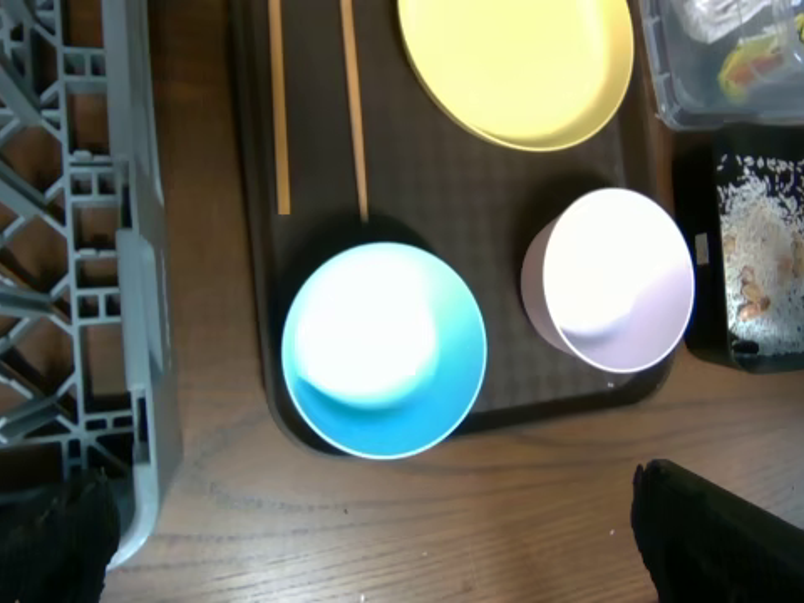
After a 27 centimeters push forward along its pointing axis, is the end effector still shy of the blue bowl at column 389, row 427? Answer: nope
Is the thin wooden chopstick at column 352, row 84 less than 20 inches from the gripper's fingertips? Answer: yep
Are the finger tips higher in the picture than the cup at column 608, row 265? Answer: nope
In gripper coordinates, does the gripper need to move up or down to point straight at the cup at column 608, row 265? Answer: down
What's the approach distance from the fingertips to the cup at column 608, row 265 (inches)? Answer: about 11.3 inches
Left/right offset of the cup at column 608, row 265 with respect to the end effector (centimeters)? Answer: right: 17.3 centimeters
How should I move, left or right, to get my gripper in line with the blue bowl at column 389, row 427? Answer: right
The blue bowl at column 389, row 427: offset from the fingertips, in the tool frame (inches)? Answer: right: 0.6 inches, down: 5.5 inches, forward: 7.4 inches
